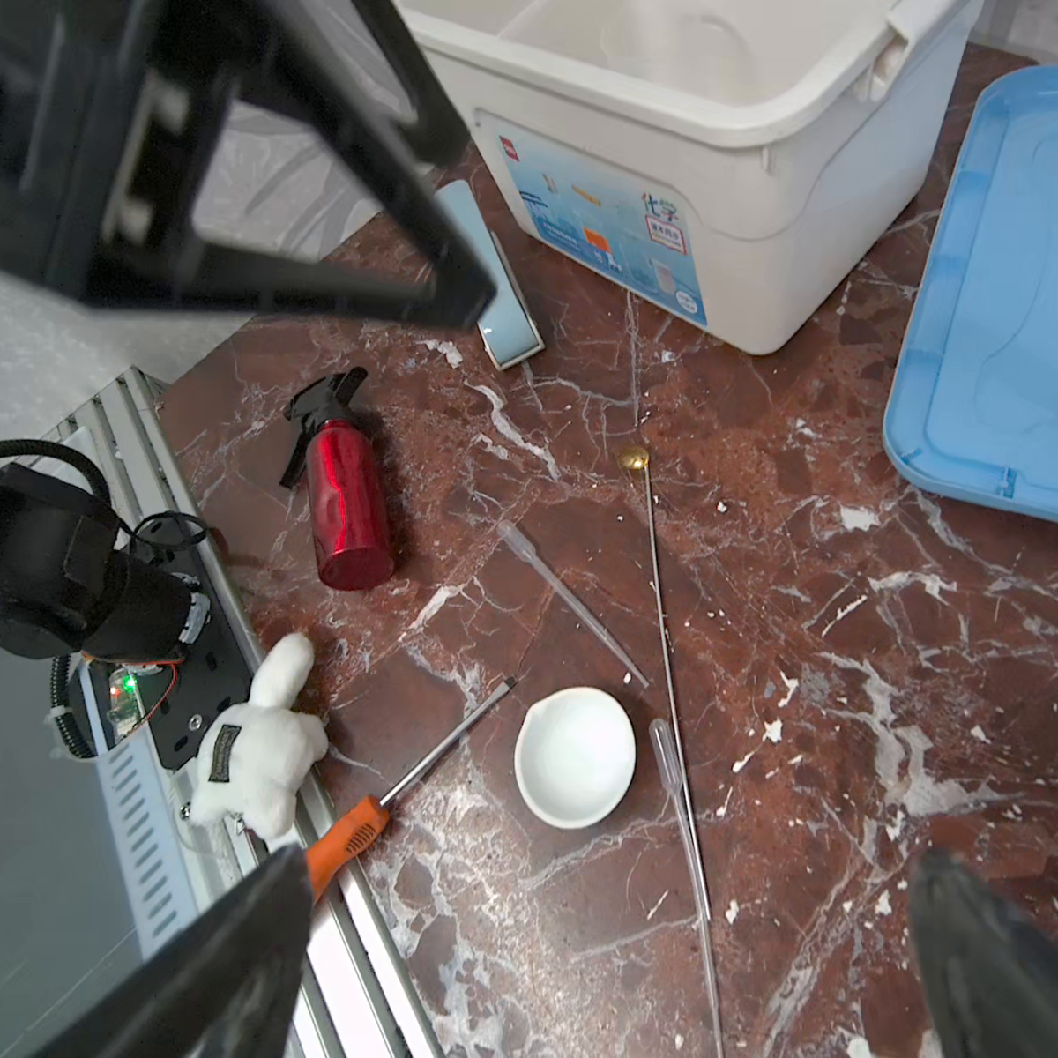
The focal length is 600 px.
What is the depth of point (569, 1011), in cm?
28.4
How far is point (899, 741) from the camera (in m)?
0.294
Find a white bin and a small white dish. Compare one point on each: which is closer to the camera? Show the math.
White bin: at (708, 141), depth ~ 25.7 cm
Small white dish: at (573, 758), depth ~ 31.8 cm
Depths: 25.7 < 31.8
Closer to the camera: white bin
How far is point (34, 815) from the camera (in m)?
0.410
